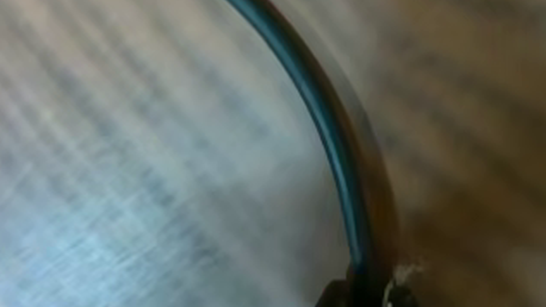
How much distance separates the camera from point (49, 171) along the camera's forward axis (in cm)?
11.0

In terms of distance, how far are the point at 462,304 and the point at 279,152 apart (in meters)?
0.041

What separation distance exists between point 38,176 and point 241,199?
1.48 inches

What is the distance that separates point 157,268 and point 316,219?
1.22 inches

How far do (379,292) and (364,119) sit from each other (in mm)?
29

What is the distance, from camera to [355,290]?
9.3 cm

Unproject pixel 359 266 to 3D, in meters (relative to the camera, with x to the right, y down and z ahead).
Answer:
(0.015, 0.019, 0.094)

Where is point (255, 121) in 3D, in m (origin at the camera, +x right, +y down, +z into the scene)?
(-0.002, -0.006, 0.098)

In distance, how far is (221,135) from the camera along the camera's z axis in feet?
0.327

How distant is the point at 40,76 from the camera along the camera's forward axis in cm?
10.6

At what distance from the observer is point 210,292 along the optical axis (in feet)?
0.350

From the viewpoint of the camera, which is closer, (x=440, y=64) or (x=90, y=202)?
(x=440, y=64)

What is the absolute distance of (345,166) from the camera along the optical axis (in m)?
0.092

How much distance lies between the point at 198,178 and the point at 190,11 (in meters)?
0.029

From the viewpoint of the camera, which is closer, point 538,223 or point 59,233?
point 538,223

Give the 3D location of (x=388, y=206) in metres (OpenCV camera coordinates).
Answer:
(0.020, 0.009, 0.094)

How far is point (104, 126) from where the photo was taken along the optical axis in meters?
0.105

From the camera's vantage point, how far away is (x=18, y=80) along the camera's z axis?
10.8cm

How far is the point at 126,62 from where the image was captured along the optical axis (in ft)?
0.333
